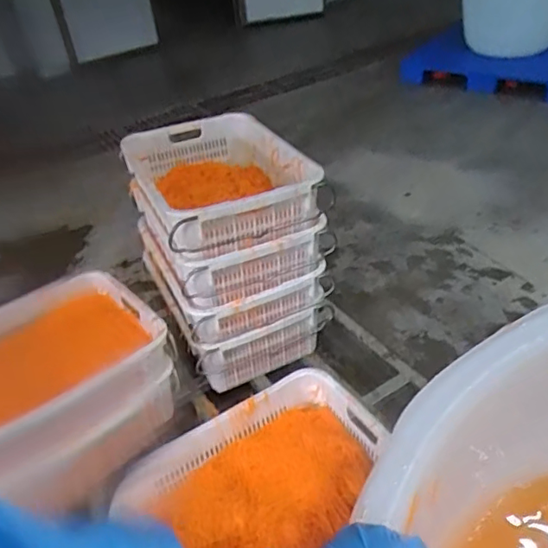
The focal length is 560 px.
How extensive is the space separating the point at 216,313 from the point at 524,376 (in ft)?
3.129

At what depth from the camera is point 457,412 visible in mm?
616

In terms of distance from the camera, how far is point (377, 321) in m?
2.224

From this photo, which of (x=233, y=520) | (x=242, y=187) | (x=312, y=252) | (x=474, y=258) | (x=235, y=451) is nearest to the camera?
(x=233, y=520)

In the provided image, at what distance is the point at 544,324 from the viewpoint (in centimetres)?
67.4

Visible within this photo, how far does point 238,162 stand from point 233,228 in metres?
0.567

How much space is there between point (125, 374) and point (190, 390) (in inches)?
10.97

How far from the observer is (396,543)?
41.1 centimetres

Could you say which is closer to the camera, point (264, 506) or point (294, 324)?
point (264, 506)

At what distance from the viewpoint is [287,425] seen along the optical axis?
4.593 feet

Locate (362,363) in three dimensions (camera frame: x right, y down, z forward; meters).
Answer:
(0.315, 0.318, 1.978)

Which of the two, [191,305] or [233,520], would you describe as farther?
[191,305]

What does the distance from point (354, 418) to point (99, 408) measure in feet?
2.278

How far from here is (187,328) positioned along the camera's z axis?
1517 millimetres

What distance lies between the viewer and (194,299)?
1.455m

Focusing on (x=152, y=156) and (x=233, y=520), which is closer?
(x=233, y=520)

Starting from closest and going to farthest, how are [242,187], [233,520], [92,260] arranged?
[233,520]
[242,187]
[92,260]

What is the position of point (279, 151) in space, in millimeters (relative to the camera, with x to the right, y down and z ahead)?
(18, -391, 1776)

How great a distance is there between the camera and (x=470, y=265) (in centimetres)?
237.2

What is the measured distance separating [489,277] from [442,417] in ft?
6.289

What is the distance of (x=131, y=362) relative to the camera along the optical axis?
140.6 centimetres

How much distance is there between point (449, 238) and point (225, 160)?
49.17 inches

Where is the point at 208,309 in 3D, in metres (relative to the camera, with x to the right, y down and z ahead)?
(-0.175, 0.096, 1.489)
